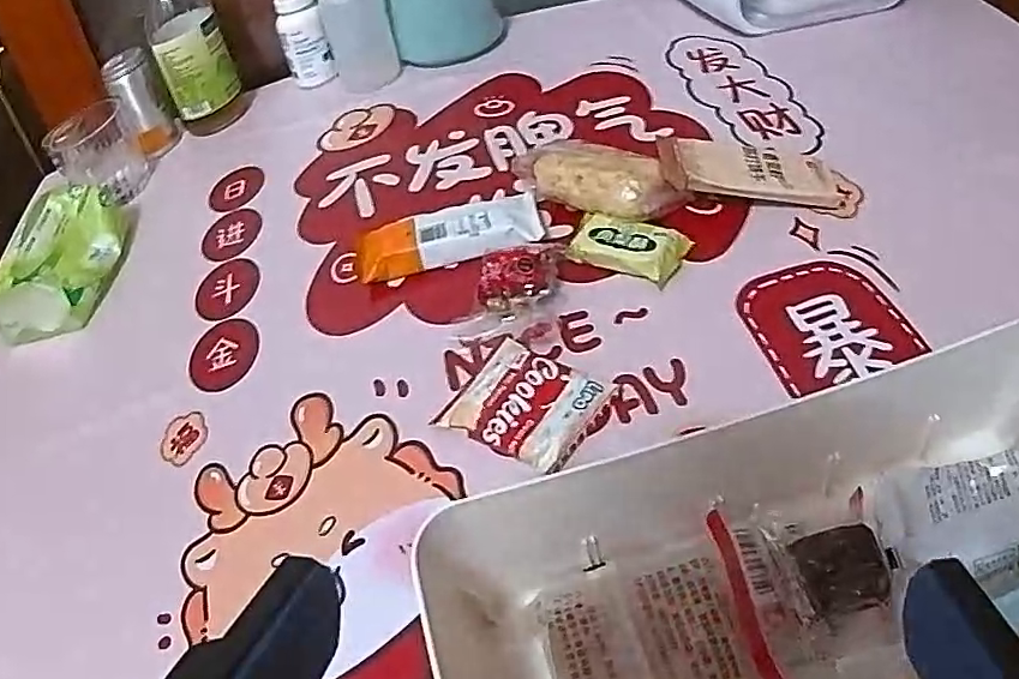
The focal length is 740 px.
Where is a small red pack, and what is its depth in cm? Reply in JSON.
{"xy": [534, 409], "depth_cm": 38.0}
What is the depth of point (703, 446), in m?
0.288
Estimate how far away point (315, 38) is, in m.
0.617
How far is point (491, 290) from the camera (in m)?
0.426
